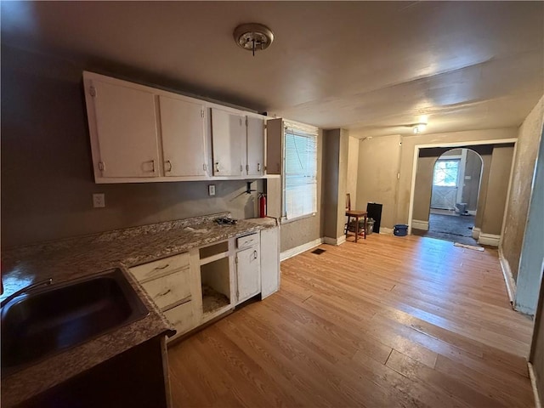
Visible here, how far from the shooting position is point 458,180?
332 inches

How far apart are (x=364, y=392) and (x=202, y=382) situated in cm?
113

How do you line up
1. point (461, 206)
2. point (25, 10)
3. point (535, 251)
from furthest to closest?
1. point (461, 206)
2. point (535, 251)
3. point (25, 10)

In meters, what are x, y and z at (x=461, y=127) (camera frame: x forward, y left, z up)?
(4.21, -3.54, 1.42)

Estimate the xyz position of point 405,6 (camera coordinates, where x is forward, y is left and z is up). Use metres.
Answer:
(1.12, -0.66, 0.98)

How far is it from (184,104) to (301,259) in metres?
2.88

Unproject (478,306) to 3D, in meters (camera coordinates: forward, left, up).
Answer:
(2.50, -2.29, -1.13)

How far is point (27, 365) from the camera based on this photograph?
71 centimetres

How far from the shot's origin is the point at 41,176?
162cm

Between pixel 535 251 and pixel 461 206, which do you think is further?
pixel 461 206

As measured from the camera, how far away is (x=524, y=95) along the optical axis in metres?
2.39

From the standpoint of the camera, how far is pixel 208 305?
7.33 ft

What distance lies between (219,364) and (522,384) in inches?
85.8

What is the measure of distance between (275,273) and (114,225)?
176cm

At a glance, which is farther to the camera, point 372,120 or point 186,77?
point 372,120

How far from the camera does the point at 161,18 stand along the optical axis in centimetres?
122

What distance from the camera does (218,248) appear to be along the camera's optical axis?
222 cm

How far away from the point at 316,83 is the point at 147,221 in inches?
80.8

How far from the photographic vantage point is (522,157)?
10.9ft

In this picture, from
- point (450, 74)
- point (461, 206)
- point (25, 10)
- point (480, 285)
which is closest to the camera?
point (25, 10)

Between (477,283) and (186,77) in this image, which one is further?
(477,283)

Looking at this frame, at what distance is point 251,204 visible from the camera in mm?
3062

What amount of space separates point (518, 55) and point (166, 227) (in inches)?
124
